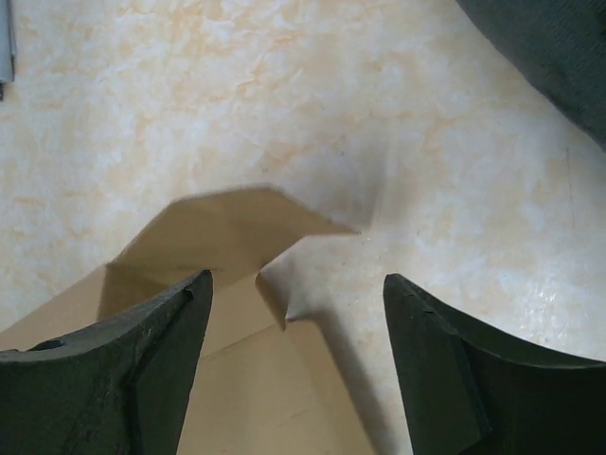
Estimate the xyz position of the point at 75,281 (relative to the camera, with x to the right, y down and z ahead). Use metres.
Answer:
(-0.317, 0.070, 0.512)

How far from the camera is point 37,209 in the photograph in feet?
1.768

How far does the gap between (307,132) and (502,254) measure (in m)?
0.218

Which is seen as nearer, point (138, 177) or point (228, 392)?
point (228, 392)

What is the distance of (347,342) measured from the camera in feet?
1.221

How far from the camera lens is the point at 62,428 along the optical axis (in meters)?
0.060

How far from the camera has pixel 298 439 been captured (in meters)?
0.392

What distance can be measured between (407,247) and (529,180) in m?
0.117

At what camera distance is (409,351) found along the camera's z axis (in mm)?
114

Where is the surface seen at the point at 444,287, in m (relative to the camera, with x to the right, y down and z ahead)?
(0.130, 0.052, 0.339)

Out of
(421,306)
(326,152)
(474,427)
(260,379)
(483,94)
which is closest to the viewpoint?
(474,427)

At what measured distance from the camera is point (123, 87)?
47.4 cm

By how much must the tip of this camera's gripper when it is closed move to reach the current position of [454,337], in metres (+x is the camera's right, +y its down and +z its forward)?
(0.037, 0.004, -0.067)

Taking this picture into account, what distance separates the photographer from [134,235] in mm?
471

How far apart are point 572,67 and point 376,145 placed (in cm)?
18.2

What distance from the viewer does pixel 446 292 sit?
33.9 cm

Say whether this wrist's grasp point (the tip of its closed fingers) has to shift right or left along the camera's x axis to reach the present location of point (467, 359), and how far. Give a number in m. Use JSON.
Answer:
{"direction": "right", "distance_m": 0.037}

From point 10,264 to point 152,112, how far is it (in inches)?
13.64

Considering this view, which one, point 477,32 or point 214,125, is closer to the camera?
point 477,32

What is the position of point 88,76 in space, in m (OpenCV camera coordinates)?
(-0.291, -0.209, 0.497)

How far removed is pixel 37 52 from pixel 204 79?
0.304 m

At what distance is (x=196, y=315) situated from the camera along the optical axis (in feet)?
0.416

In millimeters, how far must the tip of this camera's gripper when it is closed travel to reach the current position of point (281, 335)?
267

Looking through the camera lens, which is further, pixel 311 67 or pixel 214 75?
pixel 214 75

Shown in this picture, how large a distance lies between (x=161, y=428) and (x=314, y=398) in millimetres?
318

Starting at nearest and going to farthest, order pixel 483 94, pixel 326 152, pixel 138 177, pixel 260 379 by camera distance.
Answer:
pixel 483 94
pixel 326 152
pixel 260 379
pixel 138 177

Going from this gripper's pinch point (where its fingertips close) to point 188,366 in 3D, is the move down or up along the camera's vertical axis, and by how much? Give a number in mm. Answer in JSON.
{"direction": "down", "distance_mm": 24}
